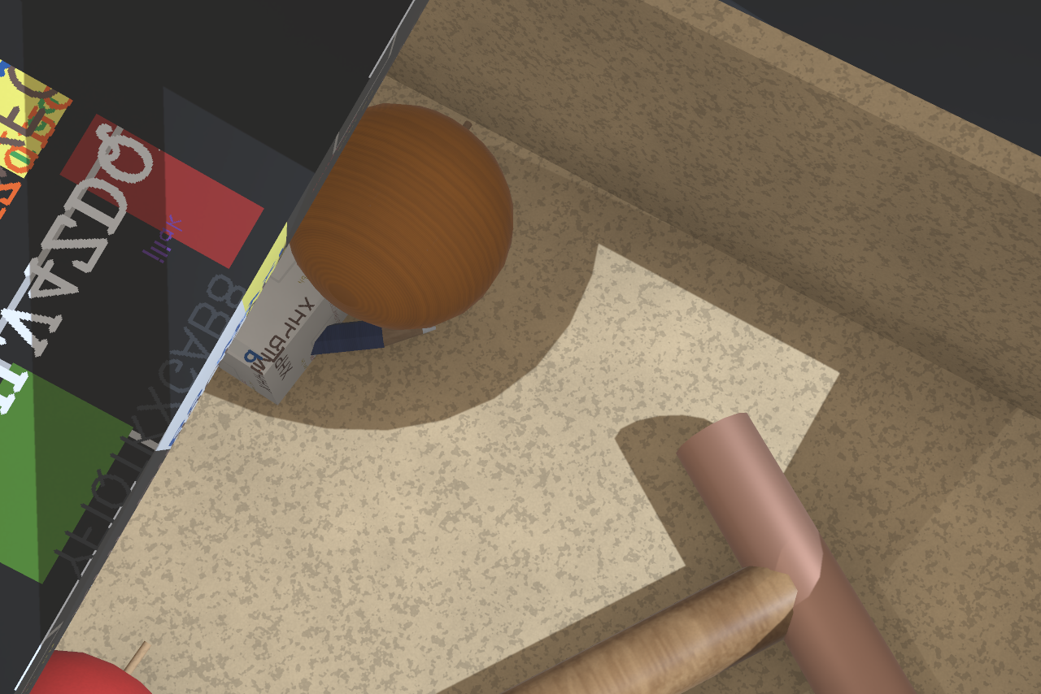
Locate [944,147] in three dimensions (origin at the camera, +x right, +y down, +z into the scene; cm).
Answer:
(11.4, -5.4, 38.1)

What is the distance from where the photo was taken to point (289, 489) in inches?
18.44

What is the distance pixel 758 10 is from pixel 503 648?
128.1 cm

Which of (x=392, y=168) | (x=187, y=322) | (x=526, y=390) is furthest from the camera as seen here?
(x=526, y=390)

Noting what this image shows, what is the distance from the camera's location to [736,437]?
44.6 cm

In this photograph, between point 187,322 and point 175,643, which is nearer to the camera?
point 187,322

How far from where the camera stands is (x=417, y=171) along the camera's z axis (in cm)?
40.9

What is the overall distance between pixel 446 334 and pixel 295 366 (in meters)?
0.053

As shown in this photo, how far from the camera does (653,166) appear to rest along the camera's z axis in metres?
0.476

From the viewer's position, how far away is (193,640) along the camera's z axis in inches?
17.70

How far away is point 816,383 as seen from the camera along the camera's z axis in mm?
481

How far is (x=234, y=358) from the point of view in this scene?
458 millimetres

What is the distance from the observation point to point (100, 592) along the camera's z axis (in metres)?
0.456

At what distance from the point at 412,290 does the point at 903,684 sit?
0.187 m

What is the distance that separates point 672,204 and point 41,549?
0.823ft

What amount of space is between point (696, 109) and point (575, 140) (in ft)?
0.225

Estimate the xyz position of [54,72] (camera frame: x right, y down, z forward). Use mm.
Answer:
(-109, -64, 332)

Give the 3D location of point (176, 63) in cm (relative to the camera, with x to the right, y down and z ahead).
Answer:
(-8.2, -6.7, 33.7)

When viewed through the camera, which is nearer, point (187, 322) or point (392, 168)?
point (187, 322)

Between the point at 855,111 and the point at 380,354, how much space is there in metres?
0.184

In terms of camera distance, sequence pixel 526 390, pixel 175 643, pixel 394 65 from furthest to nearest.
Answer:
pixel 394 65, pixel 526 390, pixel 175 643

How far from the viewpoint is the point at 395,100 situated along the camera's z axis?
1.722ft
